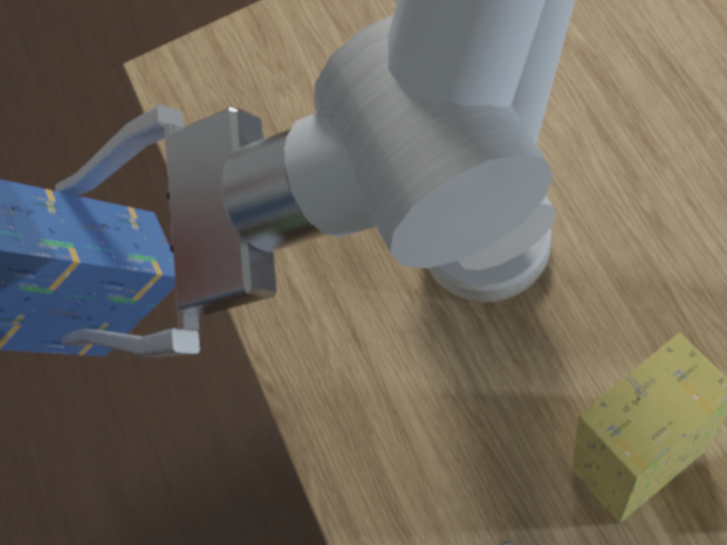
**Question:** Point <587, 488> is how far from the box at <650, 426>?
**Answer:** 174 millimetres

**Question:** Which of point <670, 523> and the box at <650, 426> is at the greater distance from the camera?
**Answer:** Point <670, 523>

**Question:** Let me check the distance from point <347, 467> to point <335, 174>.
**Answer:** 430 millimetres

